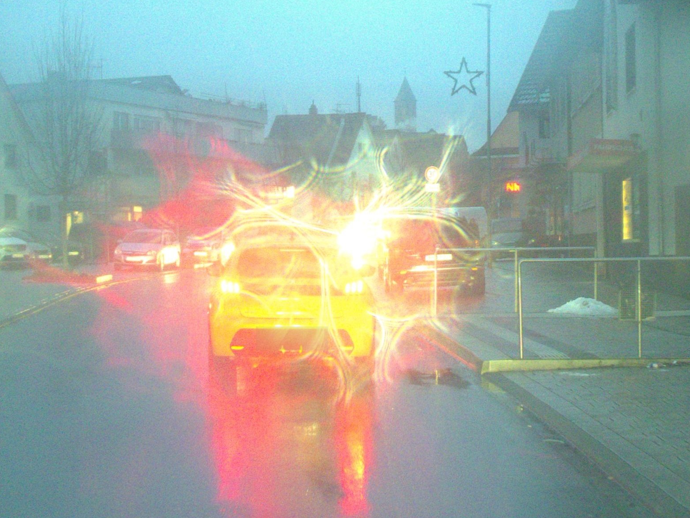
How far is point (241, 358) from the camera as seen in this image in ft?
48.3

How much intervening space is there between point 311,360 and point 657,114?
1560cm

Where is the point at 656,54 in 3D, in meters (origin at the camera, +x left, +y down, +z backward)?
(-5.89, -3.84, -28.71)

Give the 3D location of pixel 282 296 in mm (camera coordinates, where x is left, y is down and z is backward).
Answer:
(612, 366, -14720)

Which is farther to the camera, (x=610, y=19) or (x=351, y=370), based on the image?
(x=610, y=19)

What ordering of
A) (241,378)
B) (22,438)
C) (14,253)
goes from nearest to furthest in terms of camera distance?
(22,438) → (241,378) → (14,253)

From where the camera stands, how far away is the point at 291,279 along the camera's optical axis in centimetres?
1479

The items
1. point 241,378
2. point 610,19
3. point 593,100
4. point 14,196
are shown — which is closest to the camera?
point 241,378

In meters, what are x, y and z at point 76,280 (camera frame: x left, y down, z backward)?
(7.59, 0.62, -42.94)

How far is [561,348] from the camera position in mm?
16724

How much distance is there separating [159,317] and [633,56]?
2056 centimetres

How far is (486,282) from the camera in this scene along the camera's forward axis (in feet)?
98.9

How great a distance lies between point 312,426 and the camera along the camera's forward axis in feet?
48.3

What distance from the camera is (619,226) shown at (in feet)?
131

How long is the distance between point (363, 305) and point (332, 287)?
37cm

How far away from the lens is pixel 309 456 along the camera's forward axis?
48.0 ft

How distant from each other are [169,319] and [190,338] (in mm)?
281

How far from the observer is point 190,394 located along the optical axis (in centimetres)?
1417

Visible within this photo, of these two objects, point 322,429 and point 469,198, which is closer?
point 322,429

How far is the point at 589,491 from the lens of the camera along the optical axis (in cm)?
892

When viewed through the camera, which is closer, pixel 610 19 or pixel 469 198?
pixel 610 19

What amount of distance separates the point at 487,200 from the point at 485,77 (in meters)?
9.93

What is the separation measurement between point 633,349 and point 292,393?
4301 millimetres
